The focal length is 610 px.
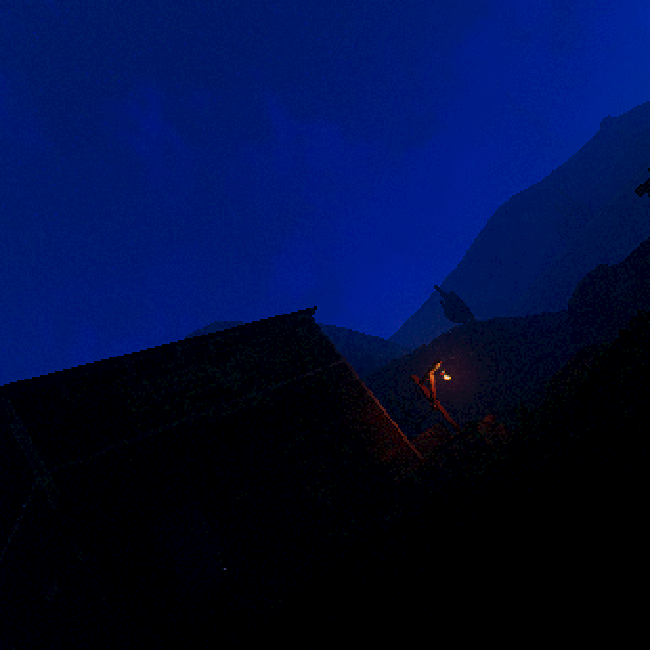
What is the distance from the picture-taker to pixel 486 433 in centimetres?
2010

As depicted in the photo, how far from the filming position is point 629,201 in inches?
2472

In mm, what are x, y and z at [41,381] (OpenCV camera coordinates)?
(-6329, 1257, 13858)

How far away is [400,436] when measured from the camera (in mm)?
19049

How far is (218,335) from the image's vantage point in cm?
1774

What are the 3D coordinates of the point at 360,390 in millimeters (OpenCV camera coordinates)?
(1128, 2099, 19506)

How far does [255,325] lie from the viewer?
61.6 ft

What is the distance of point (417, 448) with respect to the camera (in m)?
19.2

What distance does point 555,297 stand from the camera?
6874 cm

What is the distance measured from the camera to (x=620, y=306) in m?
29.7

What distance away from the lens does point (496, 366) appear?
35.7 m

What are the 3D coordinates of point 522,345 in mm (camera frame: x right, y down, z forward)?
(12333, 1260, 37885)

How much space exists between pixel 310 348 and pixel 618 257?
52923 mm

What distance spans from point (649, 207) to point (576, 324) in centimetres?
3410
